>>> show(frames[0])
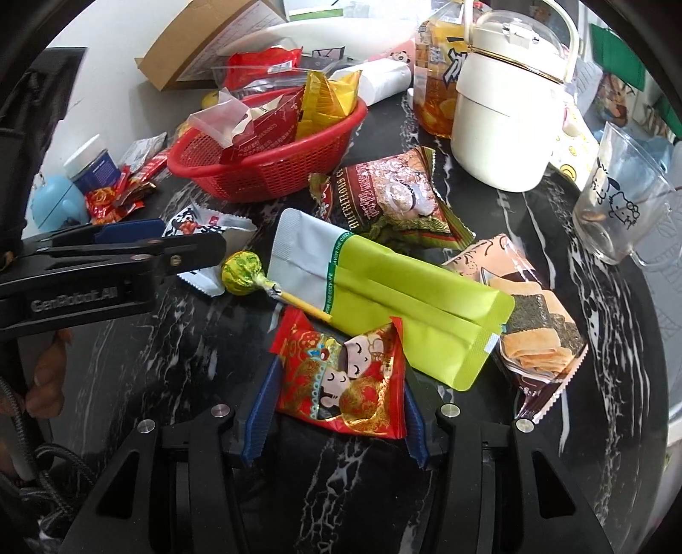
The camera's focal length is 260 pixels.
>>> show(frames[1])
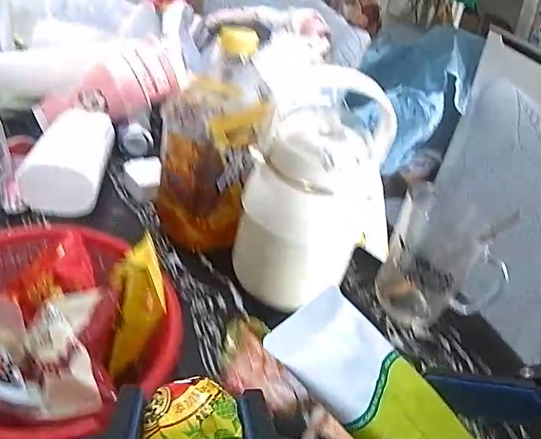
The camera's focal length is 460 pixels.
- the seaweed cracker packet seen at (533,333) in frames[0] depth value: 102 mm
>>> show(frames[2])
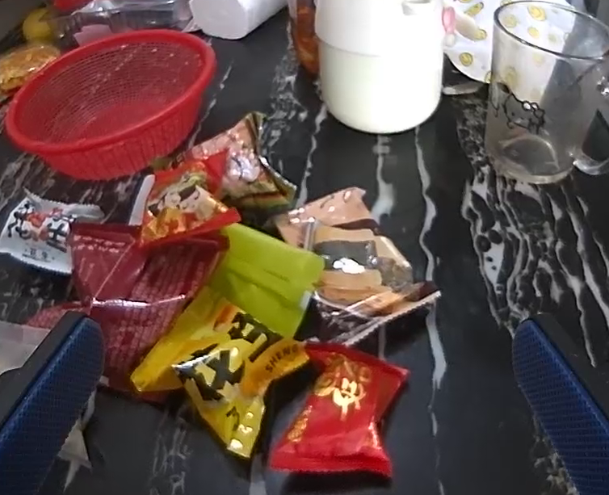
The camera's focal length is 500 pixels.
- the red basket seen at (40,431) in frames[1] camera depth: 183 mm
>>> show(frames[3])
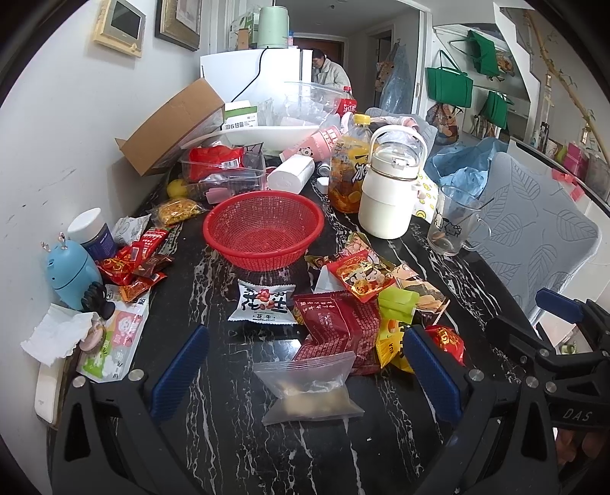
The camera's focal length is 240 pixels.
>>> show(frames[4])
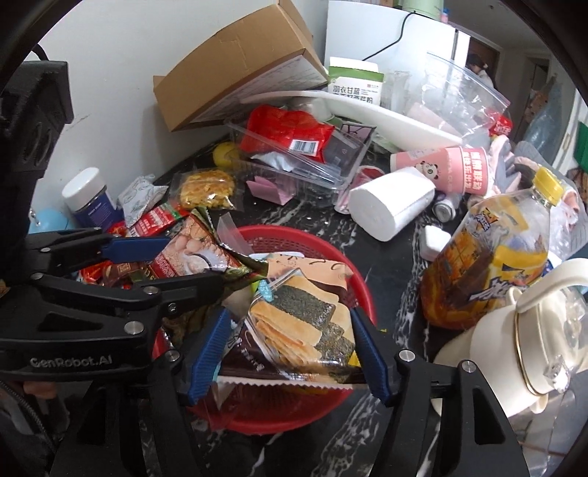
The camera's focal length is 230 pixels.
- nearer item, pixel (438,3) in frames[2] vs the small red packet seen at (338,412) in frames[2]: the small red packet seen at (338,412) in frames[2]
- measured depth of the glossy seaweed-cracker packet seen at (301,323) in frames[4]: 104 mm
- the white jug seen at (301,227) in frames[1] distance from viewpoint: 330 mm
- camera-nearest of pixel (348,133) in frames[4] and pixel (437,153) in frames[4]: pixel (437,153) in frames[4]
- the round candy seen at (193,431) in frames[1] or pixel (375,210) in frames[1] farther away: pixel (375,210) in frames[1]
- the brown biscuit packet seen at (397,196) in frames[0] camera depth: 118 mm
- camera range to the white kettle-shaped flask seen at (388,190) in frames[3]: 336 mm
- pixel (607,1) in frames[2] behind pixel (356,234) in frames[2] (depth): 1283 mm
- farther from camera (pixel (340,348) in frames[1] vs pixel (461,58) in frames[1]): pixel (461,58) in frames[1]
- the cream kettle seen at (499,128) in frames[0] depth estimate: 141 mm
